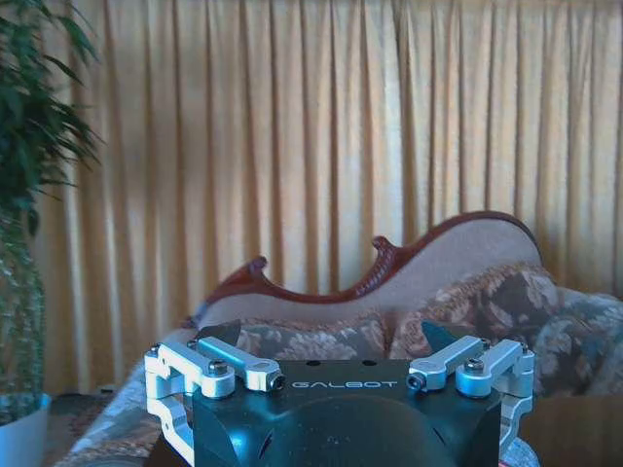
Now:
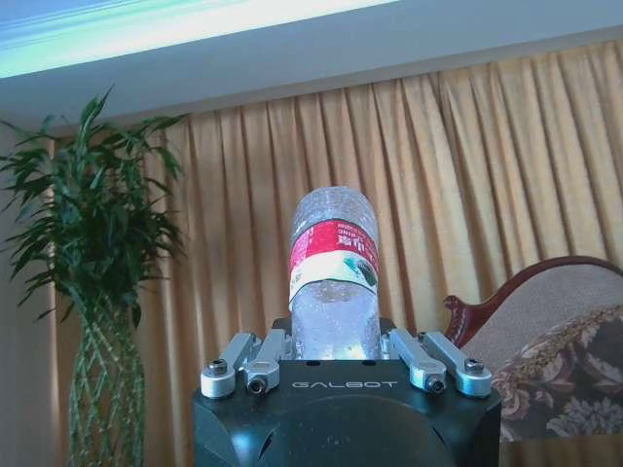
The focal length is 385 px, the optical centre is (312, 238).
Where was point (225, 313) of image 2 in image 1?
[141, 228]
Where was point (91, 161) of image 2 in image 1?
out of view
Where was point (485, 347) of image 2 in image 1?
[404, 288]
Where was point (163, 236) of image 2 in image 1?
[68, 134]
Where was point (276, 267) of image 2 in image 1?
[204, 184]
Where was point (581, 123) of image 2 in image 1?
[522, 81]
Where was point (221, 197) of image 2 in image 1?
[142, 96]
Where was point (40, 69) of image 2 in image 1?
out of view
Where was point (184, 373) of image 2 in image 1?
[91, 287]
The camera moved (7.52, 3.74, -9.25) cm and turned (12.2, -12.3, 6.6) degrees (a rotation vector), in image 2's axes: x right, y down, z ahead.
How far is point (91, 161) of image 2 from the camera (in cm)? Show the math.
Same point in image 1: out of view, so can't triangulate
Depth by eye ≈ 184.0 cm
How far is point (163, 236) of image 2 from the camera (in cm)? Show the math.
Same point in image 1: (68, 134)
Lens distortion: small
Without the rotation = (68, 134) rotated by (-12.2, 12.3, -6.6) degrees = (171, 245)
Disparity in y = 245 - 236 = 9 px, too small to triangulate
Depth by eye ≈ 202.4 cm
